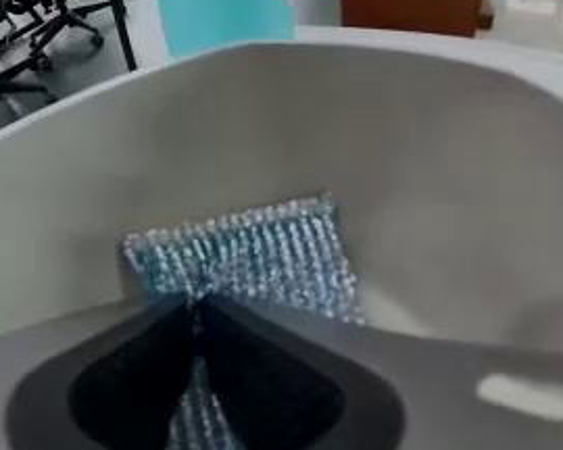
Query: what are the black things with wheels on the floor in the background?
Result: office chair bases
Query: The scrubber near (245, 253): more than 30cm from the lens or not? Yes or no?
Result: no
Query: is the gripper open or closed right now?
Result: it looks closed, with the finger tips pinched together.
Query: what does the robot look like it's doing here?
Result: handling a scrub pad in a basin
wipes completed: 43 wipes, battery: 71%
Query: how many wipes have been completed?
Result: 43 wipes
